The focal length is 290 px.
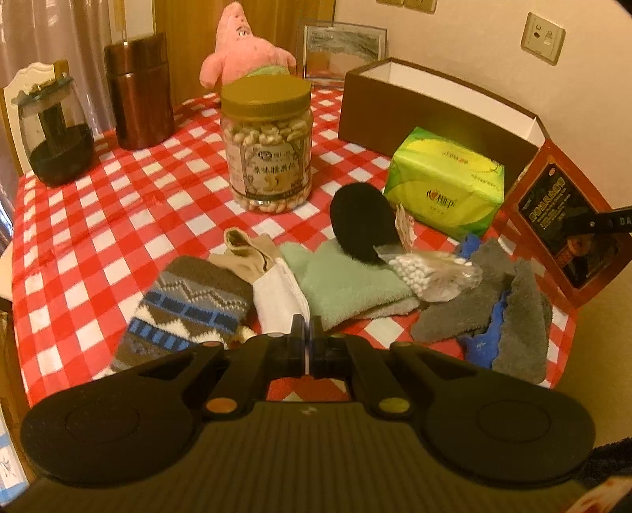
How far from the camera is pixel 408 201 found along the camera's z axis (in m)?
0.330

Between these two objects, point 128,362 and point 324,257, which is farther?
point 324,257

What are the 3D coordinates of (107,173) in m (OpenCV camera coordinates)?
(-0.315, -0.119, 0.374)

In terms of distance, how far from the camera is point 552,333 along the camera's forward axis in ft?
0.787

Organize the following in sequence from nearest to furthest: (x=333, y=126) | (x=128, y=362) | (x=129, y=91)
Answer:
(x=128, y=362), (x=129, y=91), (x=333, y=126)

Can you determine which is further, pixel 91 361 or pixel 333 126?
pixel 333 126

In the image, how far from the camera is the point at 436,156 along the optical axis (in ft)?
0.967

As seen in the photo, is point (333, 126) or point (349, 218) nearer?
point (349, 218)

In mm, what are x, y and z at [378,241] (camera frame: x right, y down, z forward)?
(64, -8, 267)

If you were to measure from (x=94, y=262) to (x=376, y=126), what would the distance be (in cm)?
42.5

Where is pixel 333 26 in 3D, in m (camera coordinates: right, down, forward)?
(0.061, -0.526, 0.548)

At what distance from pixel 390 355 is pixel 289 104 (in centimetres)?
23.7

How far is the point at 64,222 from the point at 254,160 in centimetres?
28.4

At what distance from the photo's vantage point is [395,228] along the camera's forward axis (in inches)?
10.77

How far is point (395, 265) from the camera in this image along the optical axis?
24.7 cm

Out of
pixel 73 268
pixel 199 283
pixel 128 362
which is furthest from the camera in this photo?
pixel 73 268

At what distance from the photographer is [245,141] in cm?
27.1

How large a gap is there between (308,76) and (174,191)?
0.460 m

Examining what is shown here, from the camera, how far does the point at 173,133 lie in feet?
1.508

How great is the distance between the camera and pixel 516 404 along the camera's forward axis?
0.163 ft

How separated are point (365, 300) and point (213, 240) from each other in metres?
0.173

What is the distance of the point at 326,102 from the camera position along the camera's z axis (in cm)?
58.2

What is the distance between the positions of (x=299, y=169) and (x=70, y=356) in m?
0.304
